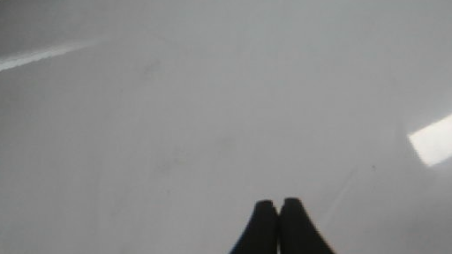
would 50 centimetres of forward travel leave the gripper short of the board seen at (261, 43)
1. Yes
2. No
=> 2
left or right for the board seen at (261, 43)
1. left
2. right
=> 1
